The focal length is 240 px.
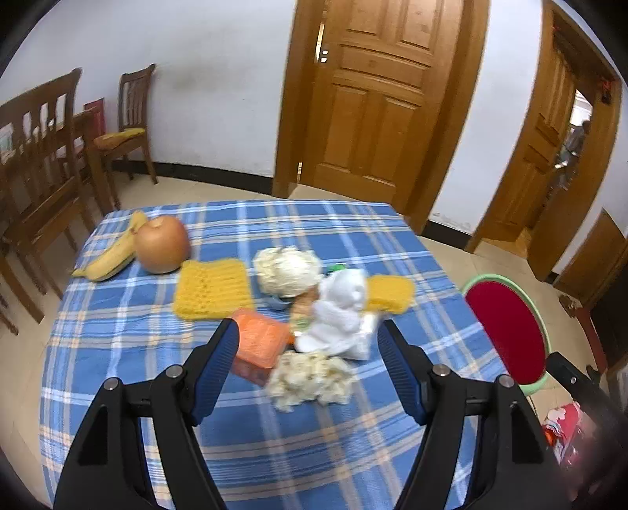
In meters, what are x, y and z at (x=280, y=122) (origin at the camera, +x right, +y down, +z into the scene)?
(-0.171, -0.755, 1.172)

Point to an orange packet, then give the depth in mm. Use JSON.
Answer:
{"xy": [261, 337], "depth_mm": 176}

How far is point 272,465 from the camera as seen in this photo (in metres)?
0.136

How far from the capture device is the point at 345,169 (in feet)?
4.971

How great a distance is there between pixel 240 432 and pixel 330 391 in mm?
83

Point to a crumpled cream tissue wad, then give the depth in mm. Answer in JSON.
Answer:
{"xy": [310, 379], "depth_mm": 155}

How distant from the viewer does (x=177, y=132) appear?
4.265 ft

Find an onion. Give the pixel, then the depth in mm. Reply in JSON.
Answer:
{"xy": [162, 245], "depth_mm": 226}

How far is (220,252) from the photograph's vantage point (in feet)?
0.984

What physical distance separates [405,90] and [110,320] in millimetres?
1567

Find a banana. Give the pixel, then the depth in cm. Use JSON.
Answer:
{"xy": [112, 255], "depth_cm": 22.4}

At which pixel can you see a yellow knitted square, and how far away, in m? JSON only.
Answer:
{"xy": [214, 288], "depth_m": 0.235}

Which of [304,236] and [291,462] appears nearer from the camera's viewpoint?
[291,462]

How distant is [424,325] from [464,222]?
1353mm

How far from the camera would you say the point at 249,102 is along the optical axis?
3.687 feet

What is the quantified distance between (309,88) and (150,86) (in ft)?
3.702

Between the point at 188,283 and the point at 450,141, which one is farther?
the point at 450,141

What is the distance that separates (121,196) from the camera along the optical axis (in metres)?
1.332

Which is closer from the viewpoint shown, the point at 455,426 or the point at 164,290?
the point at 455,426

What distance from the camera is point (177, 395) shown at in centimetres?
6.0

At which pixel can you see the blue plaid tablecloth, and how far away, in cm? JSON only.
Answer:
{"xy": [130, 353], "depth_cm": 17.5}

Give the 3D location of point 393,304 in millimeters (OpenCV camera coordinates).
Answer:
(74, 40, 207)
